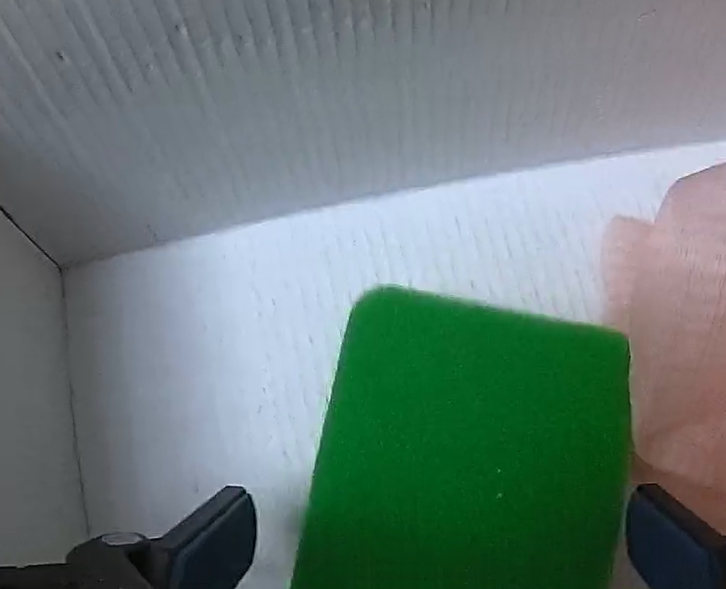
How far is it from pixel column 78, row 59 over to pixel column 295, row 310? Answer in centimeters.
9.3cm

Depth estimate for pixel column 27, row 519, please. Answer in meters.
0.153m

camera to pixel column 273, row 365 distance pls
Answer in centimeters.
20.0cm

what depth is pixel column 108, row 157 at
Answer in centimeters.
17.3cm

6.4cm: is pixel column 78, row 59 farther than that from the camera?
yes

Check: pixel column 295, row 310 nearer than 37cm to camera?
yes

